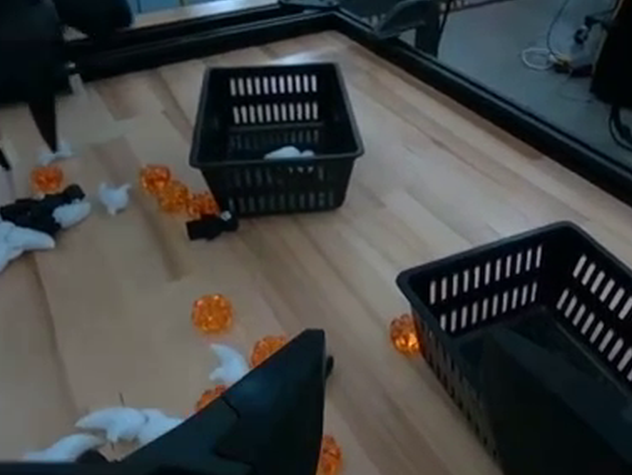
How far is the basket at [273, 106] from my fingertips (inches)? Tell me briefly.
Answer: Something like 14.8 inches.
